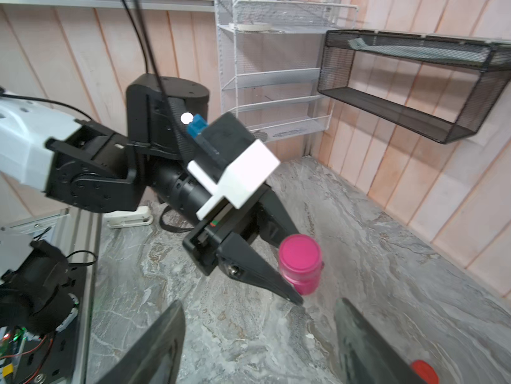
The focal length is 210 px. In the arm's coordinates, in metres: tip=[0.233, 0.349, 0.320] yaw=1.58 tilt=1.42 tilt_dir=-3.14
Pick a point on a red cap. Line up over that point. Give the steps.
Red cap: pixel (426, 370)
Where the gripper would land: below the image
Error right in the image ~ 0.237 m
Error up in the image ~ 0.065 m
Image right, in the arm's axes = (cos(yaw), sin(yaw)) = (cos(1.58), sin(1.58)) = (-0.009, 1.000)
Image up, in the arm's axes = (-sin(yaw), cos(yaw)) = (-1.000, -0.009)
Move = error right * image right + error up * image up = 0.237 * (-0.009, 1.000) + 0.065 * (-1.000, -0.009) = (-0.067, 0.236) m
Target = tip + move = (0.233, 0.349) + (-0.067, 0.236) = (0.166, 0.585) m
Distance to move = sqrt((-0.067)**2 + 0.236**2) = 0.245 m
Lined up before the move (within 0.02 m)? 0.245 >= 0.02, so no
